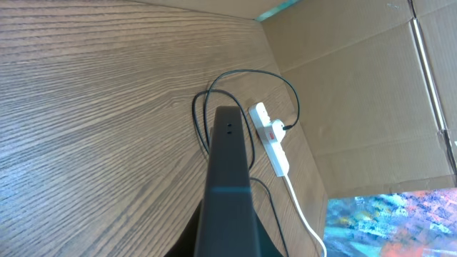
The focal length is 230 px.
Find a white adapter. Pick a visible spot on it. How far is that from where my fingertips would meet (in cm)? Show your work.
Where the fingertips would meet: pixel (226, 211), depth: about 9.5 cm
White adapter: pixel (270, 131), depth: about 58.3 cm
Forward = object depth - fingertip depth = 58.3 - 9.5 = 48.8 cm
Right of the fingertips: about 10.4 cm
Down from the fingertips: about -2.7 cm
Straight-line distance = sqrt(forward^2 + right^2 + down^2) = sqrt(48.8^2 + 10.4^2 + (-2.7)^2) = 50.0 cm
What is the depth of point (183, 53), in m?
0.44
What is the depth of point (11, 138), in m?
0.20
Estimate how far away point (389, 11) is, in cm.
71.6
